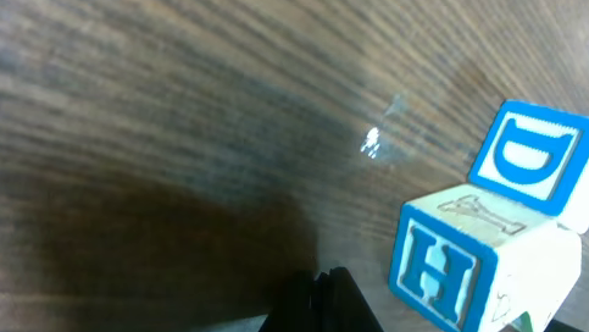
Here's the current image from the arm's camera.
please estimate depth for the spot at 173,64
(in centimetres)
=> Approx. 6.3 centimetres.
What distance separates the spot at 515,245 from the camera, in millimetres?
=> Approx. 91 millimetres.
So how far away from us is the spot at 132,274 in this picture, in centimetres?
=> Approx. 7.2 centimetres.
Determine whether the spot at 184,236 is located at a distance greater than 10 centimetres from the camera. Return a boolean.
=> False
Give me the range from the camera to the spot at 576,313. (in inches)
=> Approx. 11.2 inches.
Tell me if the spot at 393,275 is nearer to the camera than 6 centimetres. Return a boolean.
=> False
